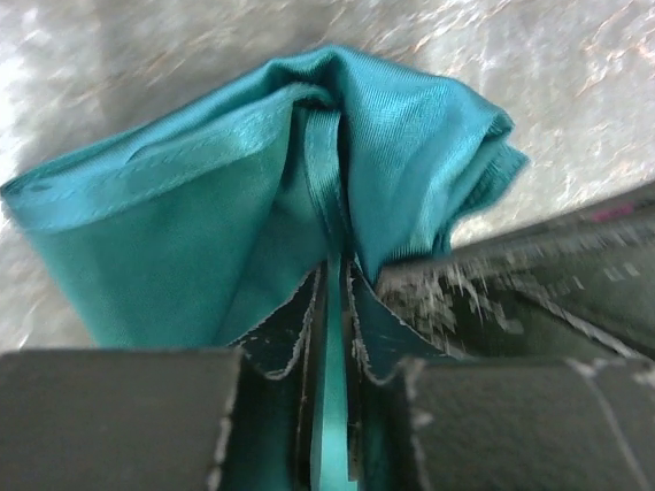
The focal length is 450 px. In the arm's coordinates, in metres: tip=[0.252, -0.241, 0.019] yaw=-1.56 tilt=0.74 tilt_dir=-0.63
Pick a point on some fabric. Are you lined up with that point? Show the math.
Fabric: at (179, 227)
Where the gripper would land if lowered straight down: (320, 263)
Offset right in the image: about -0.047 m
Offset up in the image: about 0.026 m
Image right, in the arm's axes = (cos(yaw), sin(yaw)) = (cos(-1.56), sin(-1.56)) = (0.011, -1.000)
Image up, in the arm's axes = (-sin(yaw), cos(yaw)) = (1.000, 0.011)
Move = offset right * image right + offset up * image up = -0.047 * (0.011, -1.000) + 0.026 * (1.000, 0.011) = (0.025, 0.047) m
Goal = tip + move = (0.252, -0.241) + (0.025, 0.047) = (0.277, -0.194) m
Length of the move = sqrt(0.025^2 + 0.047^2) = 0.053 m
Lined up (within 0.02 m)? 0.053 >= 0.02, so no
